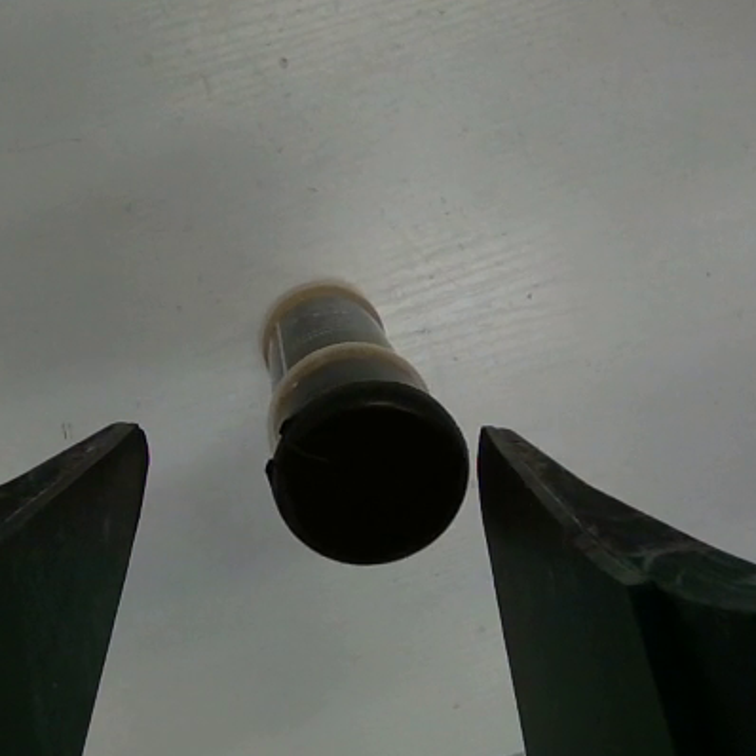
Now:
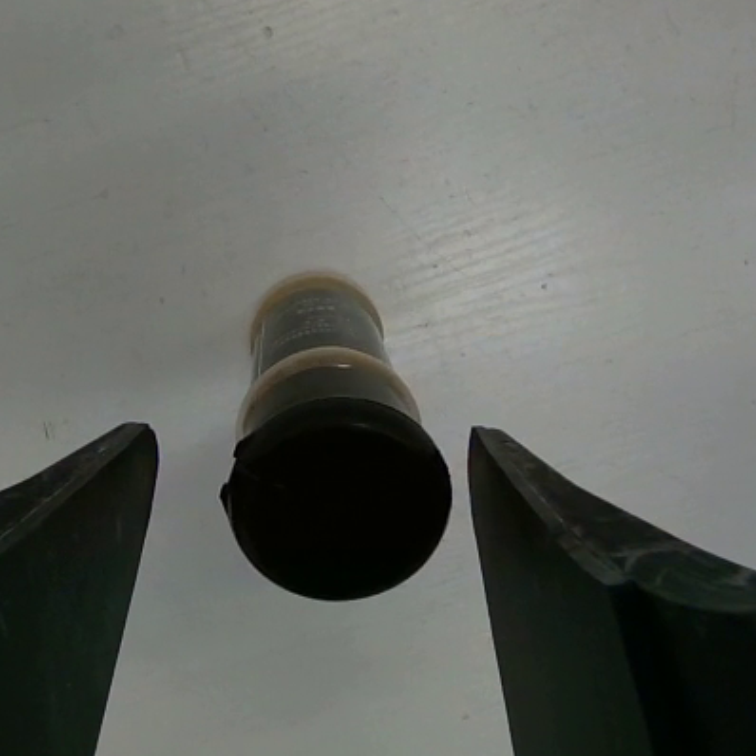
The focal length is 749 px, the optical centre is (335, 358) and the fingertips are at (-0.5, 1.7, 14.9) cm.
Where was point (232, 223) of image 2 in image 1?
[247, 235]
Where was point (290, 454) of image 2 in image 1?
[331, 431]
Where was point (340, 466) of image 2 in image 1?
[375, 441]
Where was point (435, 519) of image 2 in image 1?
[456, 492]
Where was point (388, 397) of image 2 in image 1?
[411, 382]
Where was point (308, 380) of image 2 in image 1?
[337, 369]
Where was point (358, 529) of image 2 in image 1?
[388, 498]
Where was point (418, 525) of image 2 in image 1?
[442, 495]
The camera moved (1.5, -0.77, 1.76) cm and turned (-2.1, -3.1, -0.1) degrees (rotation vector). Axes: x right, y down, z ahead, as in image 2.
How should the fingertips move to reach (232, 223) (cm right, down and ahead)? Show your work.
Match in image 1: (247, 235)
Lens distortion: small
Without the rotation = (247, 235) rotated by (2.1, 3.1, 0.1) degrees = (288, 207)
Shift in x = 288 - 232 = 56 px
Pixels from centre = 288 - 335 = -47 px
Depth = (focal length * move right - pixels from centre * move ahead) / shift = (749 * 1.5 - (-47) * 1.76) / 56 = (1123.5 - (-82.72)) / 56 = 1206.22 / 56 = 21.5 cm
Right of the camera = (x - centre x) * depth / focal length = (232 - 335) * 21.5 / 749 = -3.0 cm
Down from the camera = (y - centre y) * depth / focal length = (223 - 358) * 21.5 / 749 = -3.9 cm
From the fingertips = (right, down, depth) - fingertips = (-3.0, -3.9, 21.5) - (-0.5, 1.7, 14.9) = (-2.5, -5.6, 6.6) cm
Would the fingertips close on that exact spot? no
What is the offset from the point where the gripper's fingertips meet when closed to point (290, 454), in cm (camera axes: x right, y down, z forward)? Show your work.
Match in image 1: (331, 431)
Lens distortion: small
Without the rotation = (331, 431) rotated by (2.1, 3.1, 0.1) degrees = (371, 403)
Shift in x = 371 - 290 = 81 px
Pixels from centre = 371 - 335 = 36 px
Depth = (focal length * move right - pixels from centre * move ahead) / shift = (749 * 1.5 - 36 * 1.76) / 81 = (1123.5 - 63.36) / 81 = 1060.14 / 81 = 13.1 cm
Right of the camera = (x - centre x) * depth / focal length = (290 - 335) * 13.1 / 749 = -0.8 cm
Down from the camera = (y - centre y) * depth / focal length = (454 - 358) * 13.1 / 749 = 1.7 cm
From the fingertips = (right, down, depth) - fingertips = (-0.8, 1.7, 13.1) - (-0.5, 1.7, 14.9) = (-0.3, 0.0, -1.8) cm
Would the fingertips close on that exact spot? maybe
